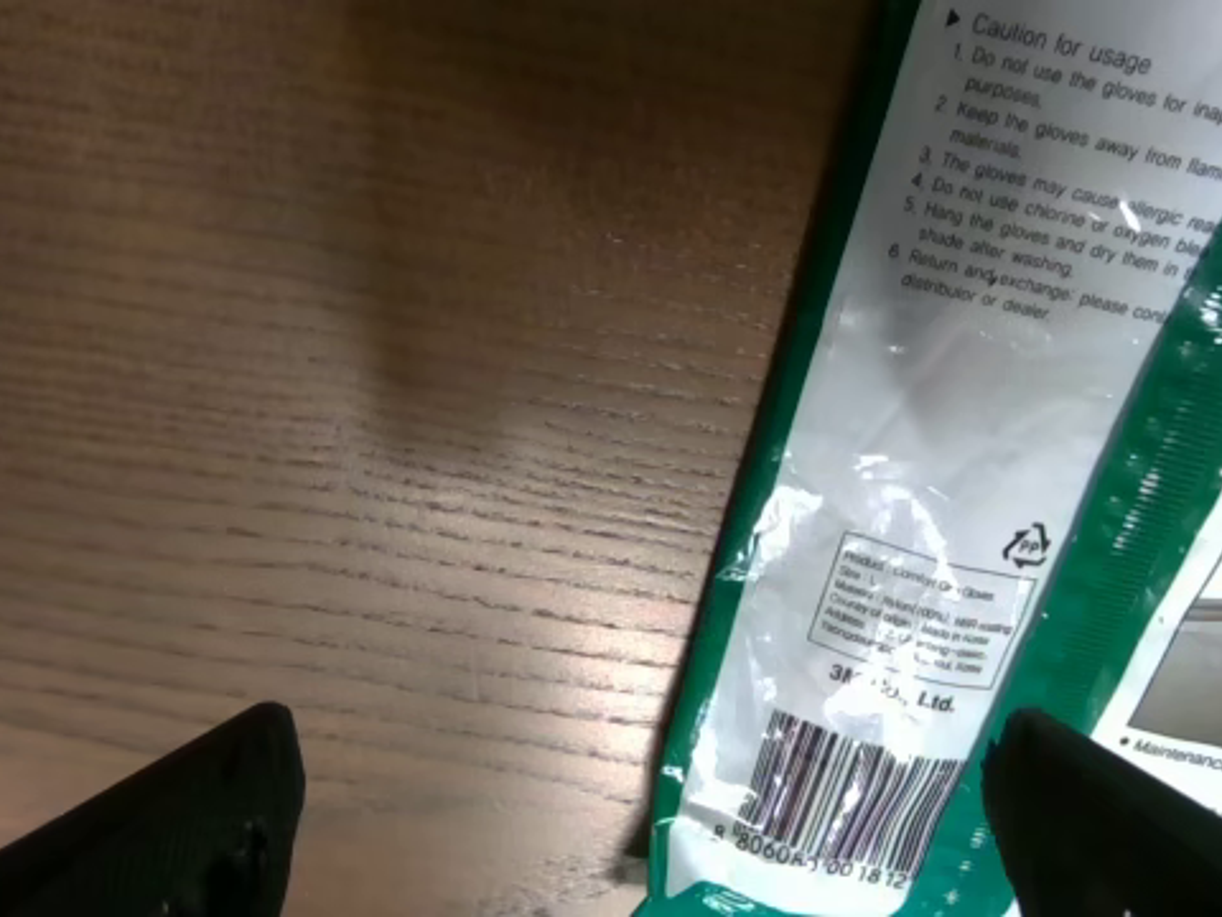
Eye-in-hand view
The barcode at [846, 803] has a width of 3.6cm.
